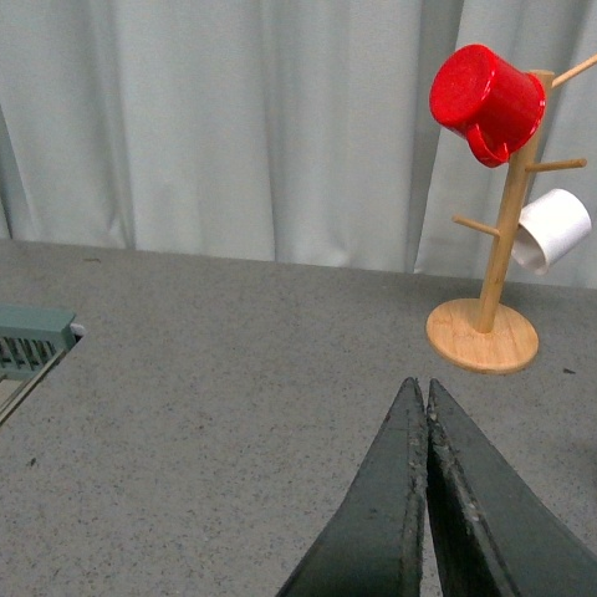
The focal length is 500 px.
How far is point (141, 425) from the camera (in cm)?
44.4
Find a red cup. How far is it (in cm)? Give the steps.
Pixel: (489, 102)
Edge pixels: (446, 60), (528, 139)
Span in pixels = √((528 - 446)² + (139 - 60)²) = 114 px
Actual span ≈ 9.3 cm
Depth = focal length × actual span / span in pixels = 500 × 9.3 / 114 = 40.8 cm
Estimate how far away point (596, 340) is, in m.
0.598
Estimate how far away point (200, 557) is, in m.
0.349
